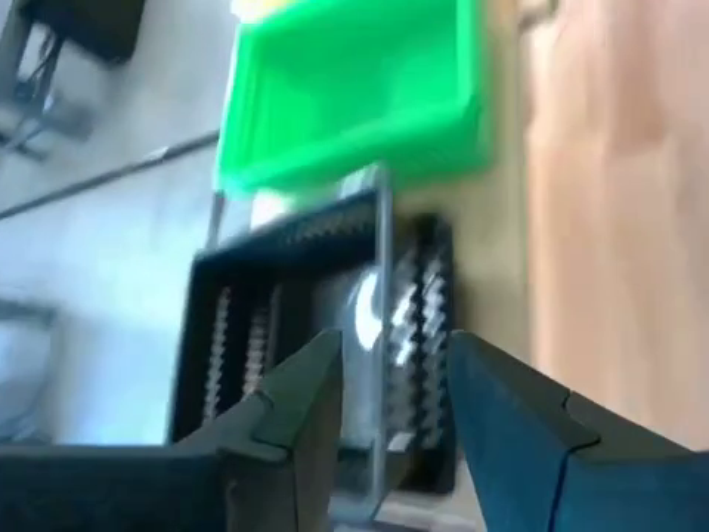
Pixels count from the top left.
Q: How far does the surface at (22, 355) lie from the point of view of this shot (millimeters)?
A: 2514
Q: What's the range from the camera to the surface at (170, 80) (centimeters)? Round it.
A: 253
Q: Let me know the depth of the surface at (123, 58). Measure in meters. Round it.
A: 2.95
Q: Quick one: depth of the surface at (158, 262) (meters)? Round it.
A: 2.14
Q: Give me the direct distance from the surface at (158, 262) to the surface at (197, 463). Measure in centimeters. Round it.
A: 227
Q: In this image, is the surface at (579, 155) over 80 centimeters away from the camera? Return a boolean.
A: false
